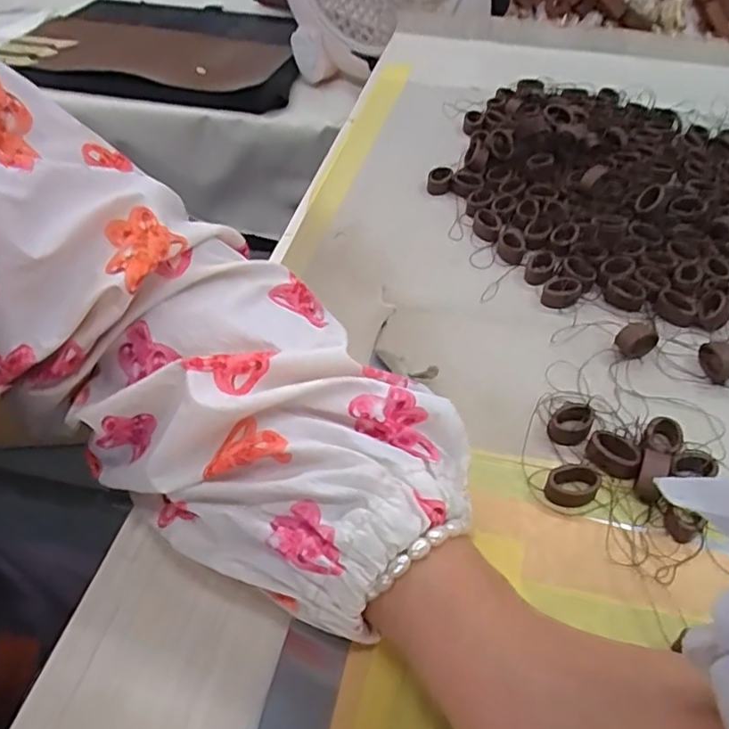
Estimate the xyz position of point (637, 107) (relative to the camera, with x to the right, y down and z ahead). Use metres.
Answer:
(0.212, -0.199, 0.483)

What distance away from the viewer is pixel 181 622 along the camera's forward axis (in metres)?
0.22

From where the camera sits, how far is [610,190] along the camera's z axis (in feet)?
1.29

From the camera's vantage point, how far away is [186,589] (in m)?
0.23

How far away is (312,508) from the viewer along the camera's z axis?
18.7cm

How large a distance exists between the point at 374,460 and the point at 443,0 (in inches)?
24.74

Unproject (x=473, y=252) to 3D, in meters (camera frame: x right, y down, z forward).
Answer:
(0.064, -0.066, 0.367)

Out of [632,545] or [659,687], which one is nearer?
[659,687]

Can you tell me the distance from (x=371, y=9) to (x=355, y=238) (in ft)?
1.34

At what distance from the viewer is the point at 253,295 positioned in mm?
226

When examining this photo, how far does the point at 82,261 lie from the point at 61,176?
0.03m

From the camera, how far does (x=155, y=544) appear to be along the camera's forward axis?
0.24 metres

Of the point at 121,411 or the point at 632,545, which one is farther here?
the point at 632,545

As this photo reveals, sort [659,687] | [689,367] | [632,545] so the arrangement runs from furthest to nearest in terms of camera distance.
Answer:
[689,367] → [632,545] → [659,687]

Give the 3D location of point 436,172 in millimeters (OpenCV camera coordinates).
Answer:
(47, -125, 404)

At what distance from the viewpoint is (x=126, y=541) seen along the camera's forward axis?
23.9 centimetres

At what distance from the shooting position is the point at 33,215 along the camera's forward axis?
19.0 cm

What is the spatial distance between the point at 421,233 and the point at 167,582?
242mm

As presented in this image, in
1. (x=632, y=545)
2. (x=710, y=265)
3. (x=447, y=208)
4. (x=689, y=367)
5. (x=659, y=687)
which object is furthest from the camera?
(x=447, y=208)

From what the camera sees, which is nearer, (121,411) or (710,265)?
(121,411)

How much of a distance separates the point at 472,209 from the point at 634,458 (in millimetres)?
197

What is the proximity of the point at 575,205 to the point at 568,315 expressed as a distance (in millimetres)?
96

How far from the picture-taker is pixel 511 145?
39.8 centimetres
